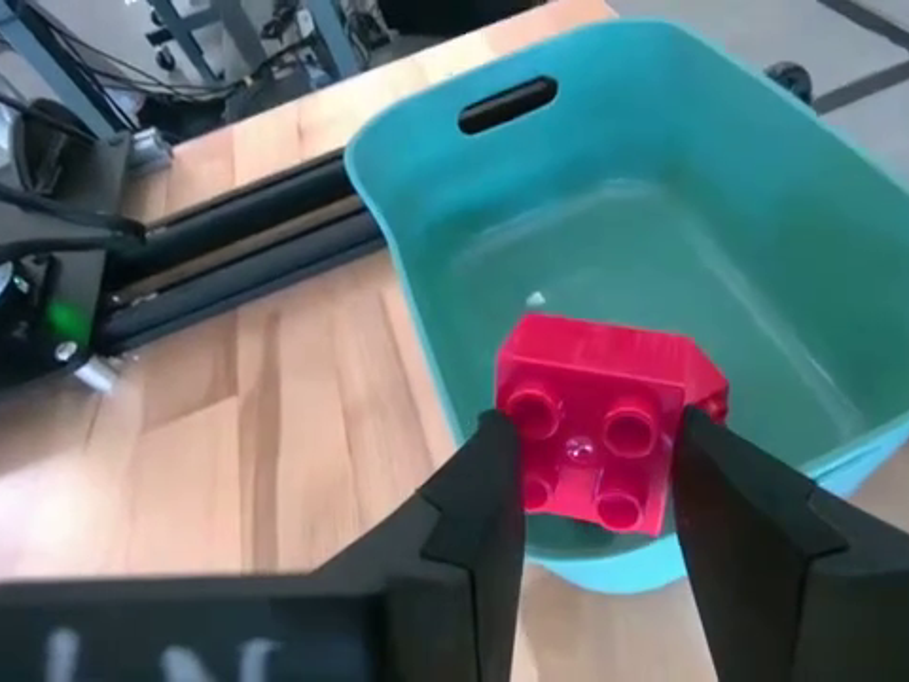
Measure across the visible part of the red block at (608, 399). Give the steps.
Actual size ≈ 3.7 cm
Opposite edges: (590, 522), (620, 327)
Apparent size = √((620 − 590)² + (522 − 327)²) = 197 px
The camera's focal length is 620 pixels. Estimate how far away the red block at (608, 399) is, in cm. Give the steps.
Depth = focal length × actual size / apparent size = 620 × 3.7 / 197 = 11.6 cm
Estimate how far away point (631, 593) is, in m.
0.193
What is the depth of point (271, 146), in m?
0.406
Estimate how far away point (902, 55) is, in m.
1.668
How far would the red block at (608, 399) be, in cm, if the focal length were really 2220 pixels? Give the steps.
Depth = focal length × actual size / apparent size = 2220 × 3.7 / 197 = 41.7 cm
